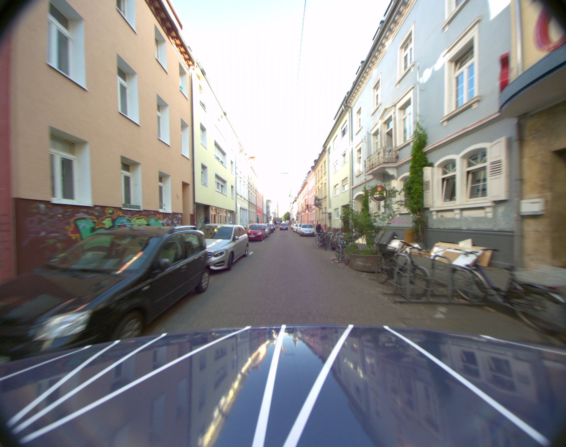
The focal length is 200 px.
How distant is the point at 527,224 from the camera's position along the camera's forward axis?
16.3 feet

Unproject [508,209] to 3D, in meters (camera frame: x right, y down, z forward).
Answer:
(6.15, -0.45, 5.46)

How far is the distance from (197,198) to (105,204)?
21.9 ft

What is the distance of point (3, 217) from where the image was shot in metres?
4.04

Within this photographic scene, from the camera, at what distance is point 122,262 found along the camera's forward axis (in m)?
3.69

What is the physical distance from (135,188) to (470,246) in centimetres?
1208

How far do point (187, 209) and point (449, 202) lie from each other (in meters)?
12.8

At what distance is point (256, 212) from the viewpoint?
4245 centimetres

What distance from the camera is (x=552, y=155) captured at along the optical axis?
14.7 feet

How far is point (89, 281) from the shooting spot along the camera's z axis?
8.31 feet

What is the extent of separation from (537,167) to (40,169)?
1163 centimetres

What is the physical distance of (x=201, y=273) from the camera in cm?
441

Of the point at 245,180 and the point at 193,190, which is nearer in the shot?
the point at 193,190

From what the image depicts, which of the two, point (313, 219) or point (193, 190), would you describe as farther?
point (313, 219)

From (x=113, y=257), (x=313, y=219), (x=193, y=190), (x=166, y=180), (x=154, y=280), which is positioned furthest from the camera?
(x=313, y=219)

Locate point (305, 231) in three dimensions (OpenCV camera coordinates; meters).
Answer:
(2.36, 0.66, 22.31)

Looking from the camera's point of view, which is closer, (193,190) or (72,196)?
(72,196)

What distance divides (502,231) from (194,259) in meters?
8.22

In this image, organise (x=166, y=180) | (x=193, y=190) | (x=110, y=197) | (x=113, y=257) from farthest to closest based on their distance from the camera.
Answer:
(x=193, y=190) > (x=166, y=180) > (x=110, y=197) > (x=113, y=257)

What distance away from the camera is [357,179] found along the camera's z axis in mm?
16558

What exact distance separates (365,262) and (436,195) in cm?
472

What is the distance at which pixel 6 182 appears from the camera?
406 centimetres

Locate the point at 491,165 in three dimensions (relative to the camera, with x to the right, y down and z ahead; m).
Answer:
(5.98, -1.74, 5.73)
